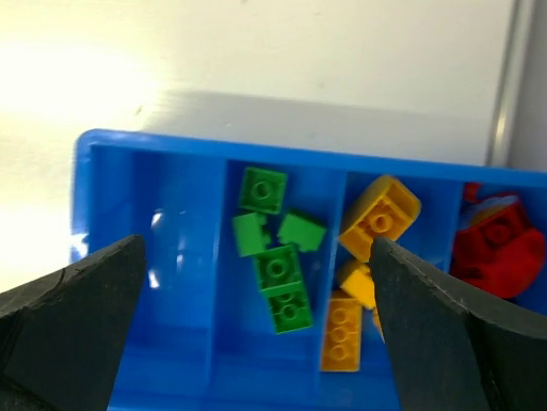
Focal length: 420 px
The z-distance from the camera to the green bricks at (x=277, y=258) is 33 centimeters.
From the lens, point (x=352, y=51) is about 33 centimeters away.
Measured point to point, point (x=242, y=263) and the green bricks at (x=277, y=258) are 4 centimeters apart.
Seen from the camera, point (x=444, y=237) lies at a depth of 31 centimeters.
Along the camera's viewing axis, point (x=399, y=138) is 34 centimeters out.
